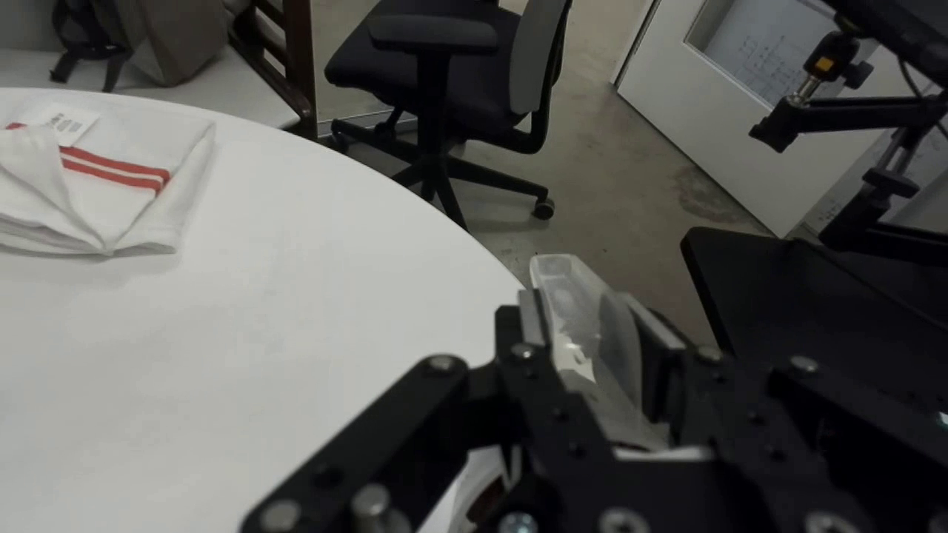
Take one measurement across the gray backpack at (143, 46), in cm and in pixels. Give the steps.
Physical size: about 26.3 cm
Endpoints: (64, 46), (224, 46)
Size in the image = 224 - 64 = 160 px
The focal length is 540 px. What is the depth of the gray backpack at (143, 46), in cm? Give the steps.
Distance from the camera = focal length * physical size / size in the image = 540 * 26.3 / 160 = 88.8 cm
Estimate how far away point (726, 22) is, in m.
2.276
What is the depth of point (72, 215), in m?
0.418
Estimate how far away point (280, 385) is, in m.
0.387
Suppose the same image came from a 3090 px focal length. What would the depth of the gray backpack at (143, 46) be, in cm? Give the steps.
Distance from the camera = focal length * physical size / size in the image = 3090 * 26.3 / 160 = 507.9 cm
